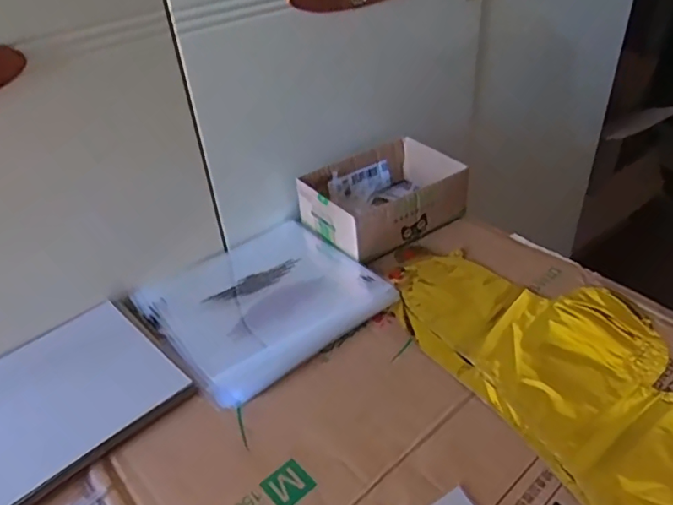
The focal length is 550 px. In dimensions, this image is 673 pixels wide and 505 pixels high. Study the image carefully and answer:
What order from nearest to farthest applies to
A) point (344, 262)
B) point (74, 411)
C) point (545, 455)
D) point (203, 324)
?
point (545, 455), point (74, 411), point (203, 324), point (344, 262)

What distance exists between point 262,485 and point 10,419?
24.1cm

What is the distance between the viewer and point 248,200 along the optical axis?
721mm

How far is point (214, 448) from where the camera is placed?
0.472 metres

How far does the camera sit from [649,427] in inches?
17.95

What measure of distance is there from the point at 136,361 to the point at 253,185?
10.91 inches

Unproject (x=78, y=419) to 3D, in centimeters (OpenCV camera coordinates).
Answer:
(-23.0, 14.9, 50.1)

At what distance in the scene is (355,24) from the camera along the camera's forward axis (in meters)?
0.990

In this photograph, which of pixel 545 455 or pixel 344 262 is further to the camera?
pixel 344 262

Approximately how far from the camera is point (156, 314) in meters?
0.592

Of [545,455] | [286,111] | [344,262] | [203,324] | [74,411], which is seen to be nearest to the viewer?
[545,455]

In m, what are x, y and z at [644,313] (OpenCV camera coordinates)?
(0.328, 0.065, 0.565)

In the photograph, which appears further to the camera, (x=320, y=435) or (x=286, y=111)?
(x=286, y=111)

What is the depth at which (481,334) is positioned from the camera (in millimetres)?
548

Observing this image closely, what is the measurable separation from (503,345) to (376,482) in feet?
0.613

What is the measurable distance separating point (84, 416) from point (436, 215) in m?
0.440

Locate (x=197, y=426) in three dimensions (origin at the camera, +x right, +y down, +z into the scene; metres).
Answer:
(-0.123, 0.154, 0.490)

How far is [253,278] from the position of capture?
2.094 feet

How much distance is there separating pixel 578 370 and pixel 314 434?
0.253 metres

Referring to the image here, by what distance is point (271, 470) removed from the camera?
451mm

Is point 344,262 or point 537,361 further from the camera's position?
point 344,262

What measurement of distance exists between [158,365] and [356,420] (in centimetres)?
20.0

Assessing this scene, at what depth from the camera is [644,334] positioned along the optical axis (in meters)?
0.544
